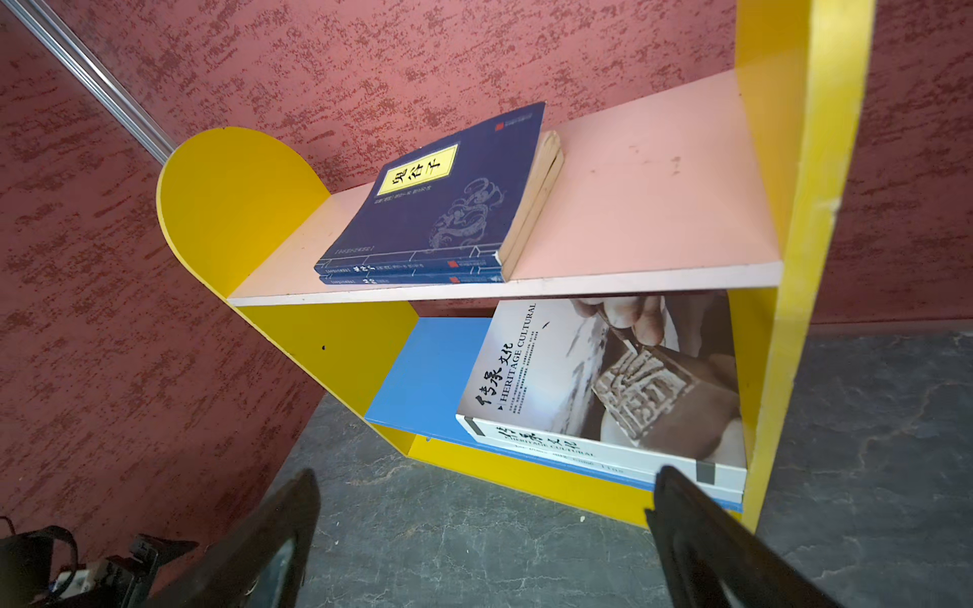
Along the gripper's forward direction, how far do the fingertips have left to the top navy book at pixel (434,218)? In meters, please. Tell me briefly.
The top navy book: 0.180 m.
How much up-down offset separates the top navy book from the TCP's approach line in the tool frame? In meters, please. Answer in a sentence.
That's 0.026 m up, gripper frame.
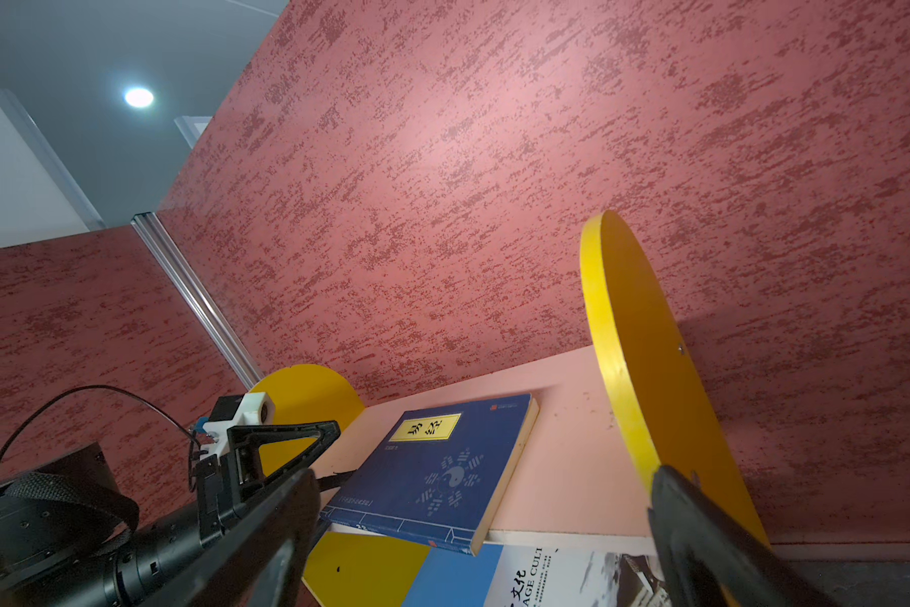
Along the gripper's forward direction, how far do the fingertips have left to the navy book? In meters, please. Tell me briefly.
The navy book: 0.120 m.
